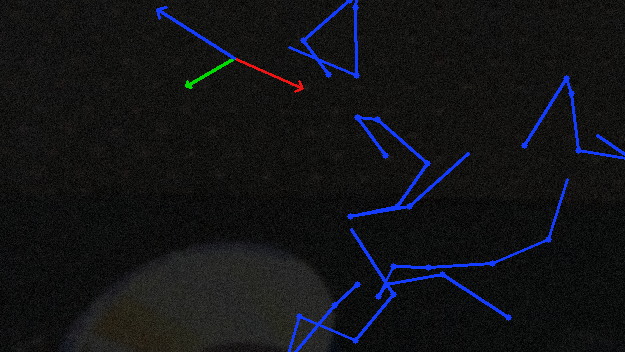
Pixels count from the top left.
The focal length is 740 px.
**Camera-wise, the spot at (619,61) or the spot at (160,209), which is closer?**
The spot at (619,61)

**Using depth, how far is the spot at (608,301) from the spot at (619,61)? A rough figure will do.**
110 mm

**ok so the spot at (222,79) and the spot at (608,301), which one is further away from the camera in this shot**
The spot at (222,79)

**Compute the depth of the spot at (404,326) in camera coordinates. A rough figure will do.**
313 mm

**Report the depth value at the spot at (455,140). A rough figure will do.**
365 mm

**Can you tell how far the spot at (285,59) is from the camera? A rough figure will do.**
360 mm

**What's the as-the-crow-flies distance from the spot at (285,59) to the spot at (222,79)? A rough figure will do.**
35 mm

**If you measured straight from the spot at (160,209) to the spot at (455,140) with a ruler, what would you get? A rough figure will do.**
161 mm

